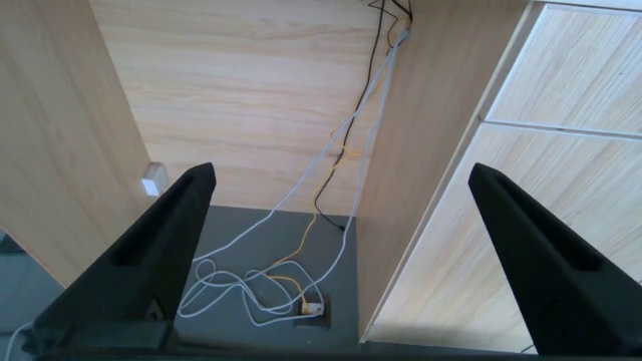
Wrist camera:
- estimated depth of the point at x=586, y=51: 312 millimetres
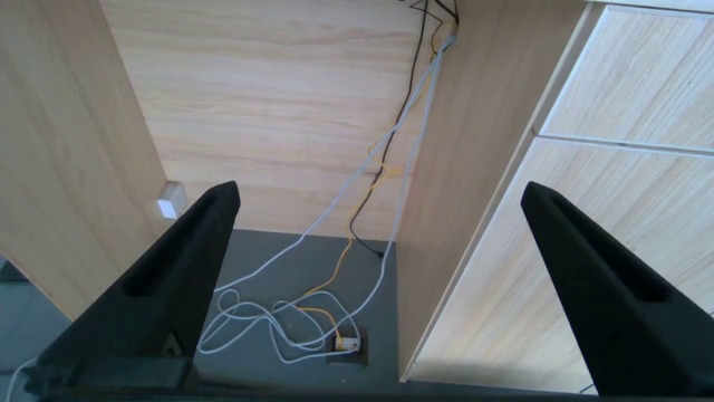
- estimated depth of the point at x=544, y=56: 377 millimetres
